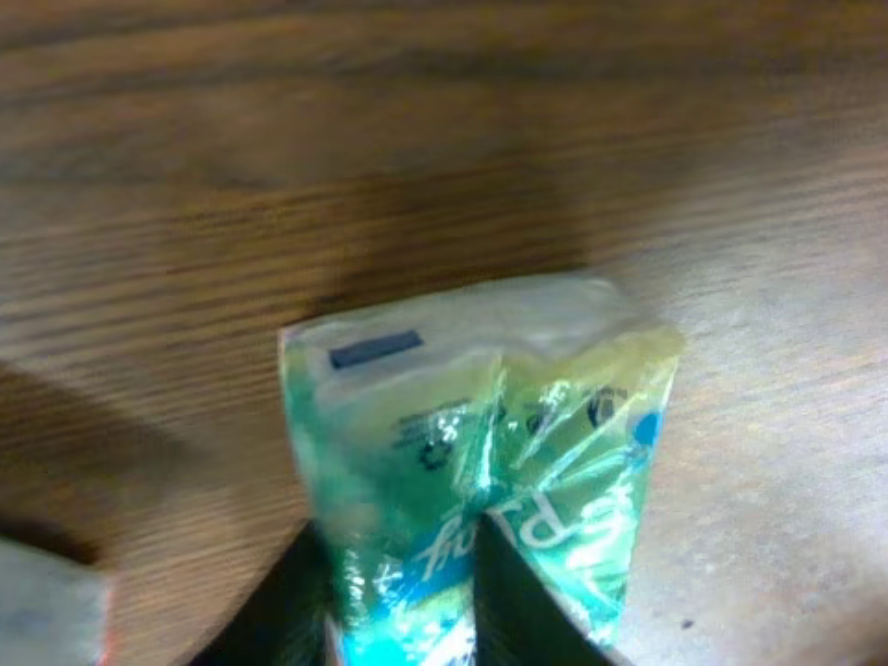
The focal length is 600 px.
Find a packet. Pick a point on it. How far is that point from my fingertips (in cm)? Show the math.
Where the fingertips would meet: at (399, 546), depth: about 9.5 cm
Packet: at (474, 394), depth: about 7.3 cm
Ahead = object depth - fingertip depth = 7.3 - 9.5 = -2.2 cm
Right of the fingertips: about 0.9 cm
Down from the fingertips: about -2.6 cm
Straight-line distance = sqrt(ahead^2 + right^2 + down^2) = sqrt((-2.2)^2 + 0.9^2 + (-2.6)^2) = 3.5 cm
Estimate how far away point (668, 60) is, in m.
0.08
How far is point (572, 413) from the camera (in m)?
0.08
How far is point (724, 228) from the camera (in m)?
0.10
